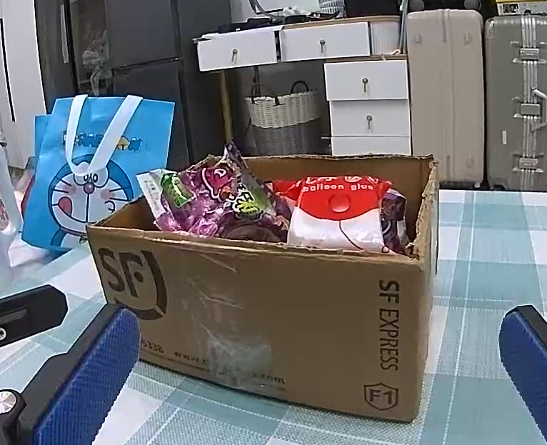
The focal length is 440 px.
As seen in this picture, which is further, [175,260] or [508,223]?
[508,223]

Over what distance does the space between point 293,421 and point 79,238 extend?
25.35 inches

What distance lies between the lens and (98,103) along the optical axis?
770mm

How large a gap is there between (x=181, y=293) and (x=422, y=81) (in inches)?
75.51

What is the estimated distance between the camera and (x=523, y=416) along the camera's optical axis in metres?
0.233

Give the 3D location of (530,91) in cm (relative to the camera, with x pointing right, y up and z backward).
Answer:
(114.1, 57.1, -164.5)

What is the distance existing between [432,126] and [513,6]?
0.719 metres

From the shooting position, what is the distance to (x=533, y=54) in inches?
62.04

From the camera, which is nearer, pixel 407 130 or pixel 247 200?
pixel 247 200

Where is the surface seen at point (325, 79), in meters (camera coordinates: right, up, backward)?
(0.287, 0.808, -2.382)

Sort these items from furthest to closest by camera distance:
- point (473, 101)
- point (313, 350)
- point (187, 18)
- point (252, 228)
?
point (187, 18)
point (473, 101)
point (252, 228)
point (313, 350)

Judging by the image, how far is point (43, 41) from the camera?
120.91 inches

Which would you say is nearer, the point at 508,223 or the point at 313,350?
the point at 313,350

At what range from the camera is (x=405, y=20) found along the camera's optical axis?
6.012 ft

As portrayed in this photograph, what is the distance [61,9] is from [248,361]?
3.534 metres

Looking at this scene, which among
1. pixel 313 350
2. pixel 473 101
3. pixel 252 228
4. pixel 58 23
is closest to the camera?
pixel 313 350

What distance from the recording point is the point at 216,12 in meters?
2.563

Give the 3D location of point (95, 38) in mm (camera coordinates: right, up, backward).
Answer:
(-1355, 1318, -2855)

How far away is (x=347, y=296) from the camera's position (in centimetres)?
22.8

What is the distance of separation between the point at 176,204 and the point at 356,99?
6.443 ft

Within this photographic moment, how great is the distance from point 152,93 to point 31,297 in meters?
2.677

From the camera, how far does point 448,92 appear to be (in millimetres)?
1859

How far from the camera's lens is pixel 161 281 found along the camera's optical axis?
28.7 cm
